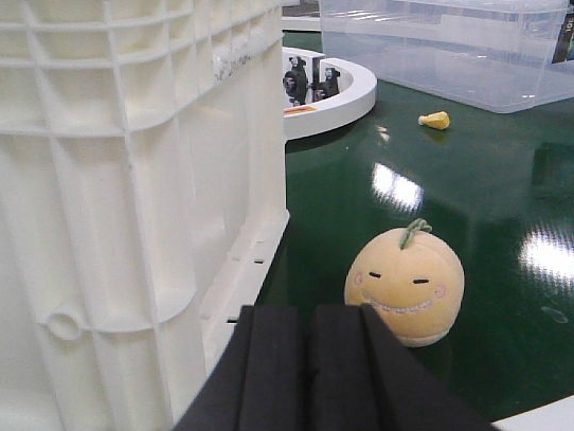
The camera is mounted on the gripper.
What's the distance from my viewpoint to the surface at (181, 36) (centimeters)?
The surface at (181, 36) sits about 23.4 cm away.
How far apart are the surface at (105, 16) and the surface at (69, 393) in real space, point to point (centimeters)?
I'd say 17.6 cm.
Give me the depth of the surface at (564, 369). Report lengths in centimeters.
Close to 33.1 cm.
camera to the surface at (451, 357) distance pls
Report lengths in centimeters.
Looks like 34.2 cm.
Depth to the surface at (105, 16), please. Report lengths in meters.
Depth: 0.191 m.
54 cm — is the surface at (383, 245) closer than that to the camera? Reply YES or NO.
YES
